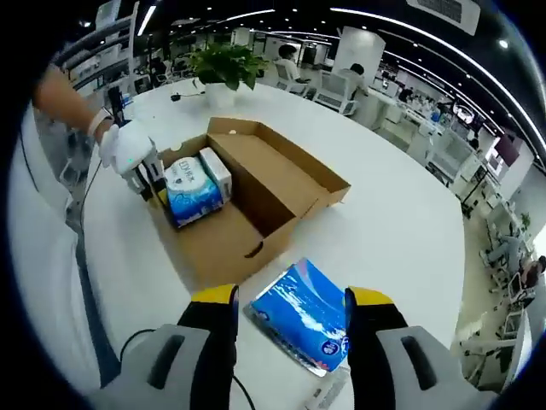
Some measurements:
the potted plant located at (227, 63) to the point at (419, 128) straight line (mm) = 2795
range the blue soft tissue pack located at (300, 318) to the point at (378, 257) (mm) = 224
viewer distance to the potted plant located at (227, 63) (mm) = 520
